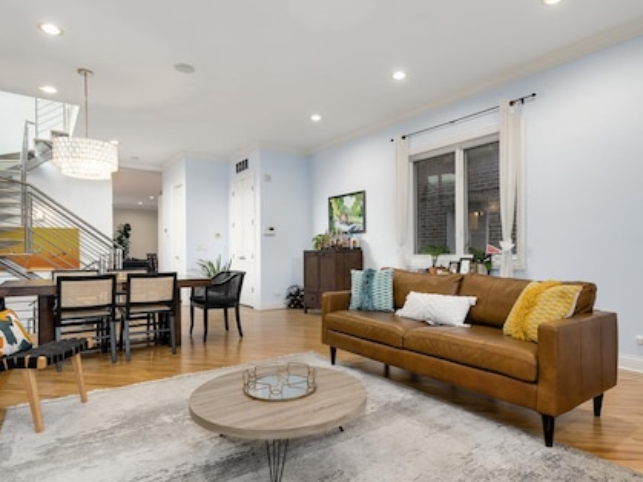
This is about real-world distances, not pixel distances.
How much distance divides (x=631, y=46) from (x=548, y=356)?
10.2 feet

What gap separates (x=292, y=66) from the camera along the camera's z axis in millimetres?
4361

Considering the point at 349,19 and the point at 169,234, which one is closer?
the point at 349,19

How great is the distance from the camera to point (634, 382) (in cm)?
316

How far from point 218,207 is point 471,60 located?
559 cm

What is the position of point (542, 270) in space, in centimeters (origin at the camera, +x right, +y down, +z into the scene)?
(229, 31, 414)

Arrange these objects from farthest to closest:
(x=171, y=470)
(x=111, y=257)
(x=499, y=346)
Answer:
(x=111, y=257) > (x=499, y=346) > (x=171, y=470)

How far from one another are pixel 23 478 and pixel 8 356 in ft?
3.08

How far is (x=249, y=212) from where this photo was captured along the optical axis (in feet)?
24.9

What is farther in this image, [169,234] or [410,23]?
[169,234]

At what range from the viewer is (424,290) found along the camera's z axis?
12.1 feet

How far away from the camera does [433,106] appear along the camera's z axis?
5.37 meters

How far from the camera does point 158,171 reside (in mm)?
9295

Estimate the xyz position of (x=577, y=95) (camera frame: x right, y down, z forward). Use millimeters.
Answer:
(2474, -1393, 3907)

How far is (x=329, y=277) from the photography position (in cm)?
645

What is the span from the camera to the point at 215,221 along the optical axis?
27.1 feet

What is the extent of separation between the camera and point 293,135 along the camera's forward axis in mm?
6958

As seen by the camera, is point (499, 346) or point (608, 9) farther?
point (608, 9)

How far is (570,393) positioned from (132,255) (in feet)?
52.9

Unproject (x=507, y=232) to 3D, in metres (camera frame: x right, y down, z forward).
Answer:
(2.02, -0.09, 4.36)

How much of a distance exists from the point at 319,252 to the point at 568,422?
4.49 metres

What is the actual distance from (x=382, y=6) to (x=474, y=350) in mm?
2707

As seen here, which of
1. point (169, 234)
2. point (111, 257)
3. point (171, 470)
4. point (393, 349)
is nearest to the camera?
point (171, 470)
